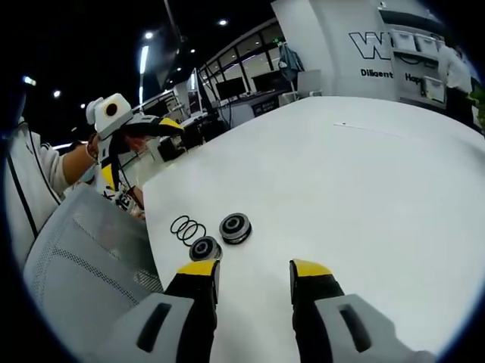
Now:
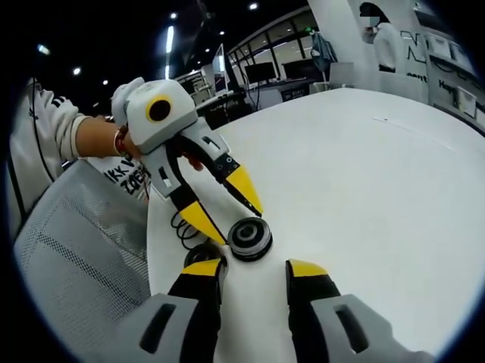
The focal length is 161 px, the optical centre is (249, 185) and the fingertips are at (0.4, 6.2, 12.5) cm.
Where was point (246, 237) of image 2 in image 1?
[232, 226]
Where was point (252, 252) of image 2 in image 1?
[237, 235]
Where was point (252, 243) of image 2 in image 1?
[236, 230]
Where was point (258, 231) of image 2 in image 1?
[240, 222]
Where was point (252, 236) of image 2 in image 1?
[236, 225]
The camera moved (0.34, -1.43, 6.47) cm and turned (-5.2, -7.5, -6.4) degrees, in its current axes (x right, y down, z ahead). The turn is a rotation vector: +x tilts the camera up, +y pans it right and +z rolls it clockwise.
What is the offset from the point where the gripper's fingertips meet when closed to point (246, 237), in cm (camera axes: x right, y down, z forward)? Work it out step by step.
In image 1: (232, 226)
Lens distortion: small
With the camera's turn undone = (232, 226) rotated by (5.2, 7.5, 6.4) degrees = (250, 210)
Shift in y = 210 - 237 = -27 px
Pixels from centre = 210 - 185 = 25 px
Depth = (focal length * move down - pixels from centre * move ahead) / shift = (161 * (-1.43) - 25 * 6.47) / (-27) = (-230.23 - 161.75) / (-27) = -391.98 / (-27) = 14.5 cm
Right of the camera ≈ -0.2 cm
Down from the camera ≈ 4.9 cm
Offset = (right, down, depth) - fingertips = (-0.2, 4.9, 14.5) - (0.4, 6.2, 12.5) = (-0.6, -1.3, 2.0) cm
Between the fingers? no
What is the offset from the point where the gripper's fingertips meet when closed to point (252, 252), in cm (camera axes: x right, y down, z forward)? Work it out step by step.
In image 1: (237, 235)
Lens distortion: small
With the camera's turn undone = (237, 235) rotated by (5.2, 7.5, 6.4) degrees = (254, 219)
Shift in y = 219 - 252 = -33 px
Pixels from centre = 219 - 185 = 34 px
Depth = (focal length * move down - pixels from centre * move ahead) / shift = (161 * (-1.43) - 34 * 6.47) / (-33) = (-230.23 - 219.98) / (-33) = -450.21 / (-33) = 13.6 cm
Right of the camera ≈ 0.3 cm
Down from the camera ≈ 6.0 cm
Offset = (right, down, depth) - fingertips = (0.3, 6.0, 13.6) - (0.4, 6.2, 12.5) = (-0.1, -0.2, 1.1) cm
Between the fingers? maybe
